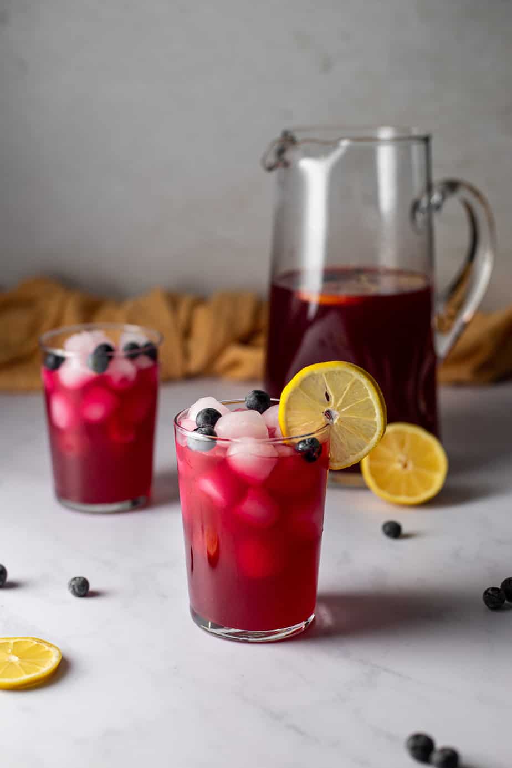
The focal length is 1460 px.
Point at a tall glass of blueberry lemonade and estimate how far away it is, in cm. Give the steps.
Location: (266, 495)
Opposite edges: (215, 633), (315, 365)
Apparent span = √((315 − 215)² + (633 − 365)²) = 286 px
Real span ≈ 14.5 cm
Distance from the camera = focal length × real span / apparent span = 1460 × 14.5 / 286 = 74.0 cm
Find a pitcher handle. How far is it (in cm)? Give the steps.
Location: (471, 268)
Opposite edges: (442, 358), (471, 185)
Apparent span = √((471 − 442)² + (358 − 185)²) = 175 px
Real span ≈ 12.3 cm
Distance from the camera = focal length × real span / apparent span = 1460 × 12.3 / 175 = 102.6 cm
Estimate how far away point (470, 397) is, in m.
1.165
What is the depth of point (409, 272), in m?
0.969
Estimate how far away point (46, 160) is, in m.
1.238
